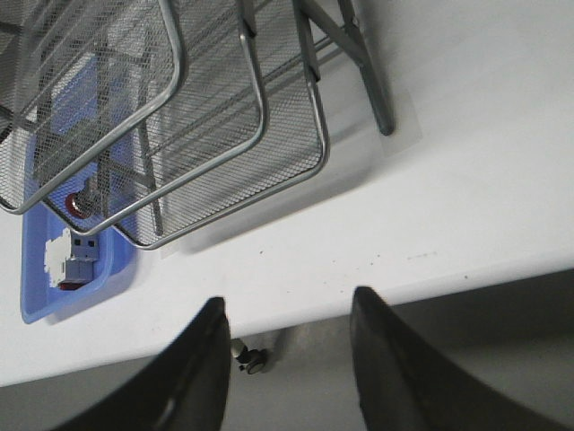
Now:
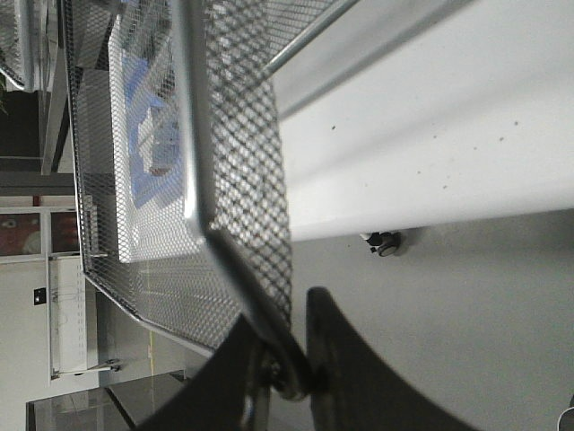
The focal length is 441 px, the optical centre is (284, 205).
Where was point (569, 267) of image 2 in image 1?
hidden
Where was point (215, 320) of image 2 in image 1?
hidden
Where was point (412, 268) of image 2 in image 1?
[278, 384]
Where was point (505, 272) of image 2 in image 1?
hidden
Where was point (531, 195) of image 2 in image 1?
[387, 294]
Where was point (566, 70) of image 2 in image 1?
[398, 231]
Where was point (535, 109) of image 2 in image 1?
[386, 249]
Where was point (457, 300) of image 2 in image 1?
[320, 411]
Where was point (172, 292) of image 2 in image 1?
hidden
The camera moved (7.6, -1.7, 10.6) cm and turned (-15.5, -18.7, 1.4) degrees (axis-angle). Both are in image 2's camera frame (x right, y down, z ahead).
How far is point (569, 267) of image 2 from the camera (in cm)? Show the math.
Same point in image 1: hidden, so can't triangulate
Depth by eye ~ 85.4 cm
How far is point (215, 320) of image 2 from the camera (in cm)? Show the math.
Same point in image 1: hidden, so can't triangulate
Depth by eye ~ 18.6 cm
